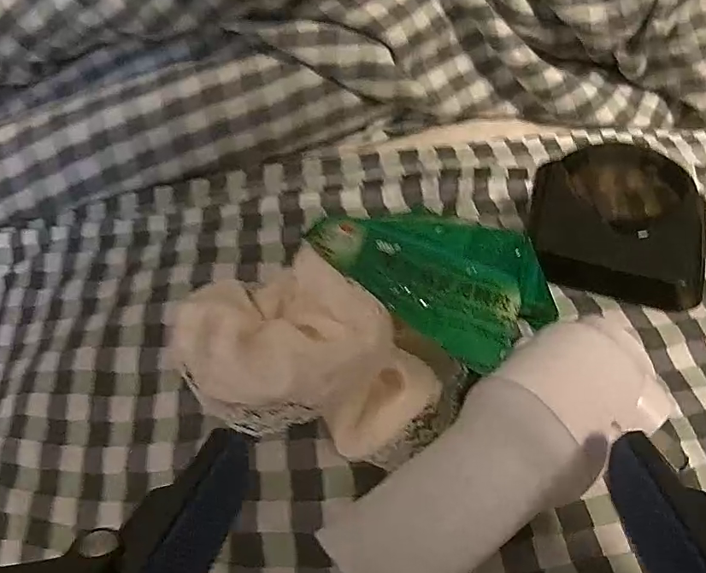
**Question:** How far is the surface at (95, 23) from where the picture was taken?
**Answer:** About 0.192 m.

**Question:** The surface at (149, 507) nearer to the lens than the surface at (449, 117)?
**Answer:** Yep.

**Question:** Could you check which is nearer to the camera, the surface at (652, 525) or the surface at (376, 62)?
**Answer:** The surface at (652, 525).

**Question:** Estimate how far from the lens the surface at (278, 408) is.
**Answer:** About 0.143 m.

